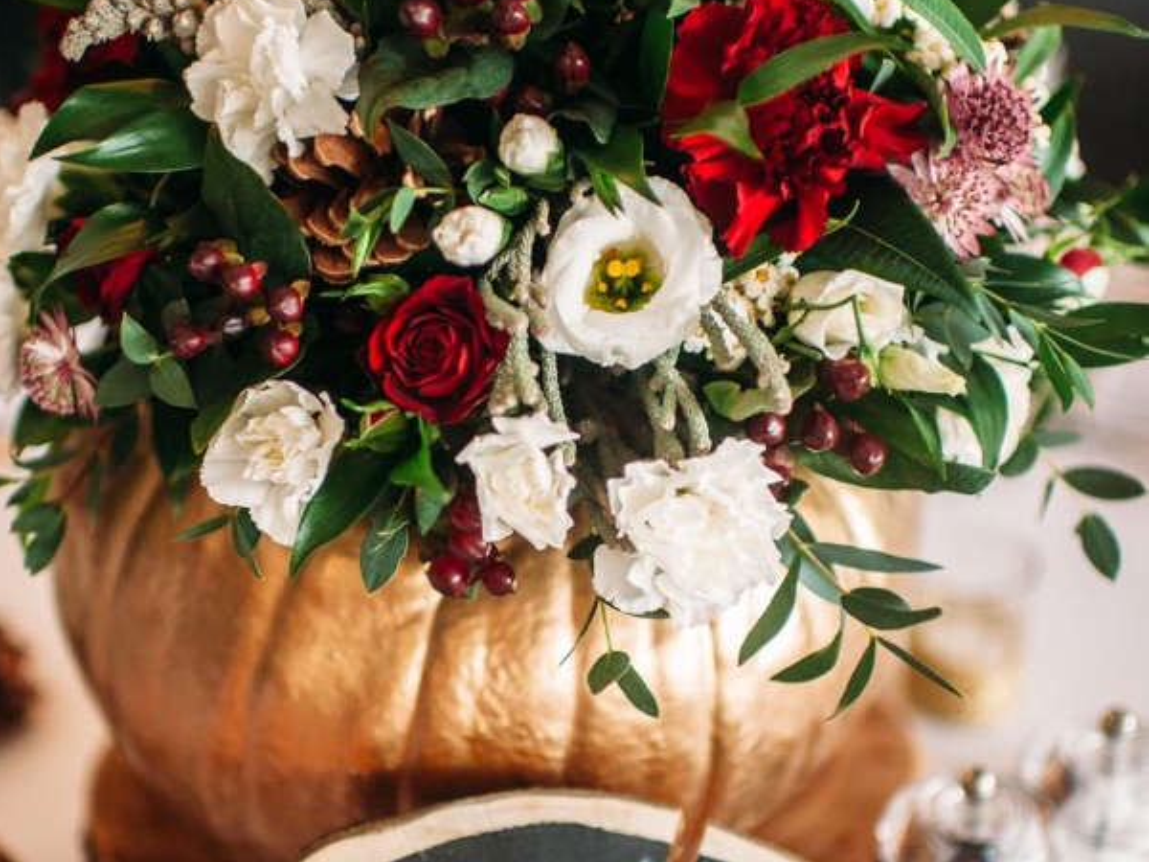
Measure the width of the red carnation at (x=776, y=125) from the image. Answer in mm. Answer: It's about 62 millimetres across.
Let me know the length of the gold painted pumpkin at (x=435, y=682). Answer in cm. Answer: close to 23.2 centimetres
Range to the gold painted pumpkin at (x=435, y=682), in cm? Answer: The camera is 73.5 centimetres from the gold painted pumpkin at (x=435, y=682).
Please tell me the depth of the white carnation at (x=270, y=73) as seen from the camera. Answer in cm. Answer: Close to 66.7 centimetres.
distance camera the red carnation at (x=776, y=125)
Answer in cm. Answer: That's 66.3 centimetres.
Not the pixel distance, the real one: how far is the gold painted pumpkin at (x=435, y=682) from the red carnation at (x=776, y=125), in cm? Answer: Best guess: 18.2 centimetres.
